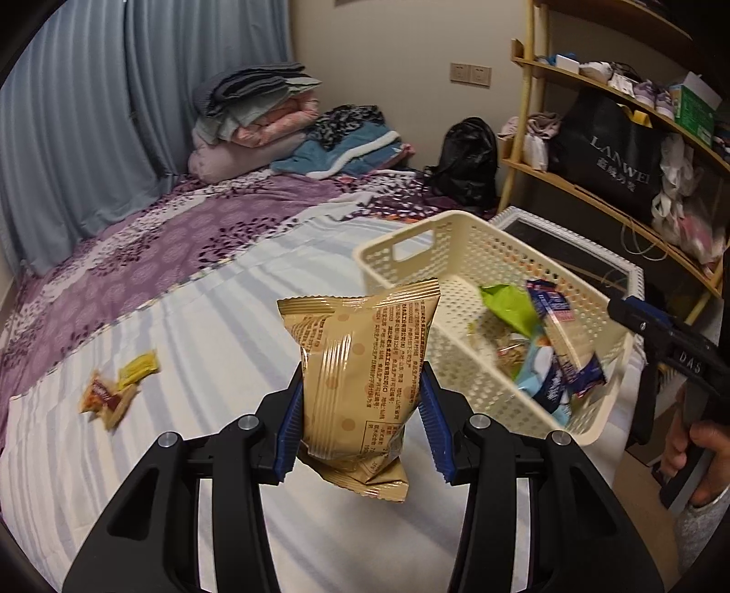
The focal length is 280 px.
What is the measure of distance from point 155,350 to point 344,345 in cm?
40.2

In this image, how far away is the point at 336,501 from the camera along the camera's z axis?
202mm

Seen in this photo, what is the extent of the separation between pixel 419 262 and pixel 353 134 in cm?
102.7

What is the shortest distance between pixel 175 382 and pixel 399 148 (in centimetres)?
124.7

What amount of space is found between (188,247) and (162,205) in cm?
56.2

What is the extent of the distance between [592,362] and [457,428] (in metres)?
0.215

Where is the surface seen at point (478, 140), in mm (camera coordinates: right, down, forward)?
(387, -528, 768)

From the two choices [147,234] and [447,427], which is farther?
[147,234]

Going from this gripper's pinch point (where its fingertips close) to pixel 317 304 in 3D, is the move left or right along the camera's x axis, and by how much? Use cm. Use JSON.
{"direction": "left", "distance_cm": 1.9}

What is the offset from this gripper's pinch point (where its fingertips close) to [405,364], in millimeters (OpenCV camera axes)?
(17, -9, -23)

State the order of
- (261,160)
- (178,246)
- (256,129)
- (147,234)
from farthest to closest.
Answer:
(261,160) → (256,129) → (147,234) → (178,246)

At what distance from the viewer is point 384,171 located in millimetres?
1104

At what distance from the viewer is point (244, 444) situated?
2.53 inches

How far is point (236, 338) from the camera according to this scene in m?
0.358

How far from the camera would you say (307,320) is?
0.117 metres

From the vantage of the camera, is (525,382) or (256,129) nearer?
(525,382)

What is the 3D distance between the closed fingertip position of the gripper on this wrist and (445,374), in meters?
0.148

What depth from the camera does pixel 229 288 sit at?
0.466 metres

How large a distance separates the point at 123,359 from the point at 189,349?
0.155 m

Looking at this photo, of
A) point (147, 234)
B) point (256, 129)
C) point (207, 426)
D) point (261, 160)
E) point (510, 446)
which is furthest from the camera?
point (261, 160)

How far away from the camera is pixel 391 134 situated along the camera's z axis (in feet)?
3.765

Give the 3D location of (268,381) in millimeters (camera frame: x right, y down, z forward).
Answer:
(-108, 94, 302)

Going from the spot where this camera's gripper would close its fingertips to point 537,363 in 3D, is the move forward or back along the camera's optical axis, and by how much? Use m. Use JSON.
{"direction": "forward", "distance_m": 0.077}

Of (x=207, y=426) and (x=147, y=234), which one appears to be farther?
(x=147, y=234)

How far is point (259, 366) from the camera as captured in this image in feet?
1.043

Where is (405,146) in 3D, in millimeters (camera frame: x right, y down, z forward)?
(203, -707, 1156)

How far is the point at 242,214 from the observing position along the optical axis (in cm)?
85.5
